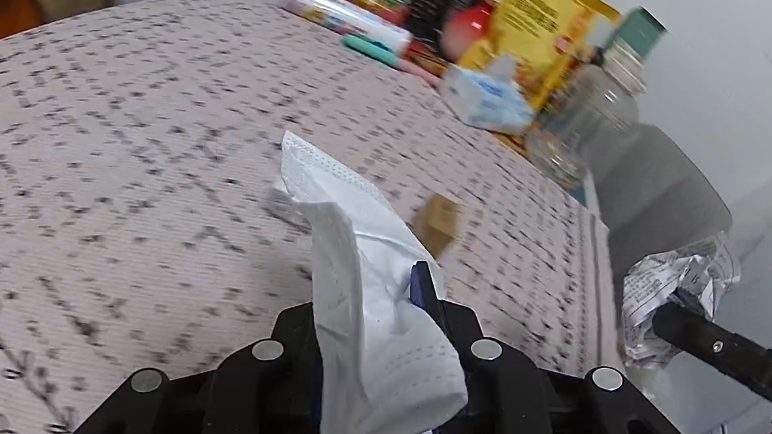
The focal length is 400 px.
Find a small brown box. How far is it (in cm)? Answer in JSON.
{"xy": [437, 219], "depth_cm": 31.6}
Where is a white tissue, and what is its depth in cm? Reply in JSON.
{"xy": [393, 378], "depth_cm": 6.9}
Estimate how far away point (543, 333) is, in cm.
32.2
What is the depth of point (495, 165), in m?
0.52
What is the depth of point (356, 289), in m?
0.09
